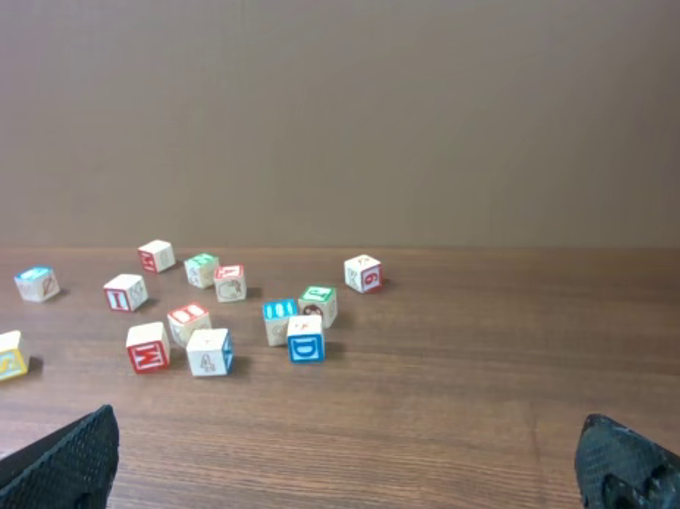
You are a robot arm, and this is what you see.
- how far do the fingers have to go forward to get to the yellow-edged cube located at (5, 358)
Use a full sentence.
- Measured along the approach axis, the fingertips are short of the yellow-edged cube located at (5, 358) by 272 mm.
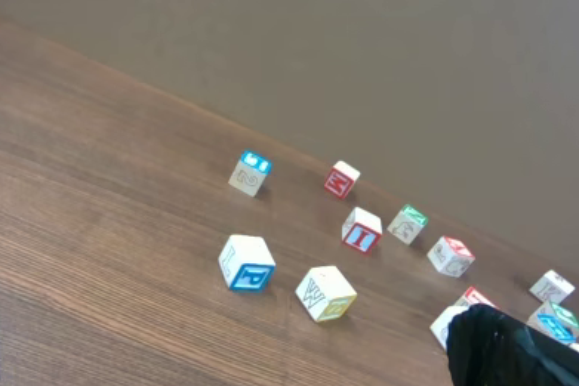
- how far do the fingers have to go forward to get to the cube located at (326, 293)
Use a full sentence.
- Measured along the approach axis, the fingertips are short of the cube located at (326, 293) by 213 mm.
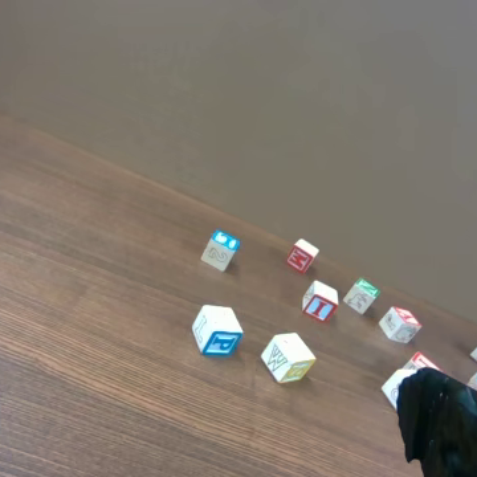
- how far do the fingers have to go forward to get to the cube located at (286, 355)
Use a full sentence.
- Measured along the approach axis, the fingertips are short of the cube located at (286, 355) by 215 mm.
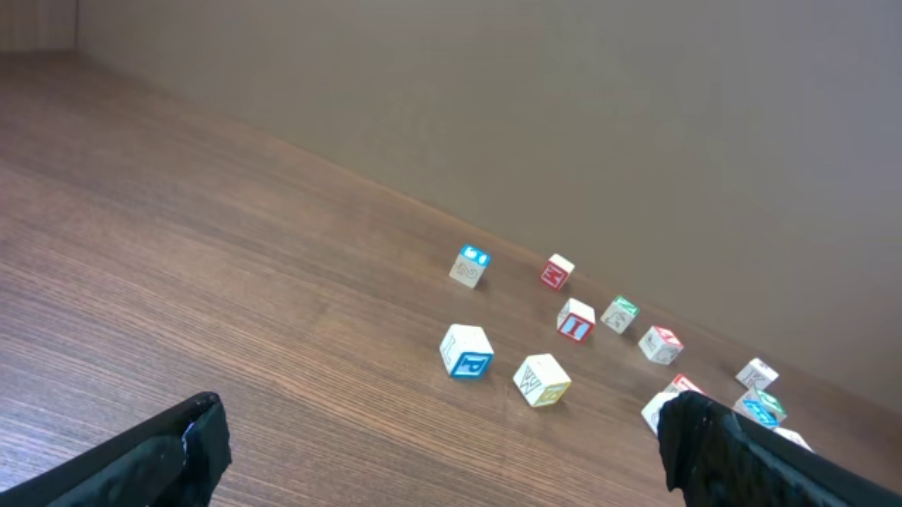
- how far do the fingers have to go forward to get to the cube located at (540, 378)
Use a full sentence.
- Measured along the approach axis, the fingertips are short of the cube located at (540, 378) by 216 mm.
